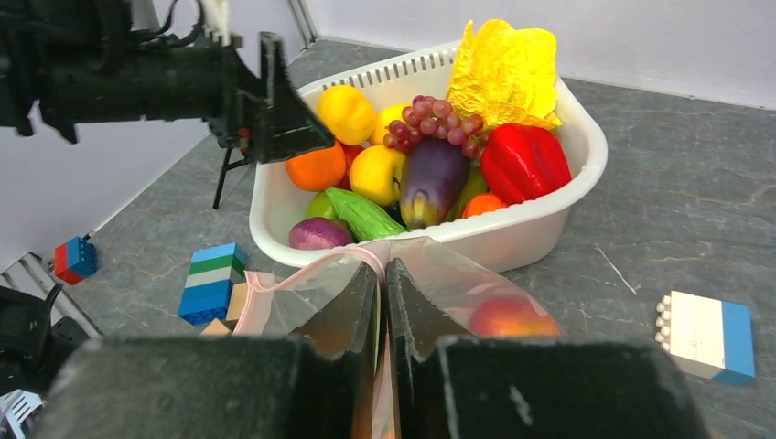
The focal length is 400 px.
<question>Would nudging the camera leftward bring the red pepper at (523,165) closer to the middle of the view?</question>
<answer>no</answer>
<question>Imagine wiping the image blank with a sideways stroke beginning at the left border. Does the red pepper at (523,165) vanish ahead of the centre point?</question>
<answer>no</answer>
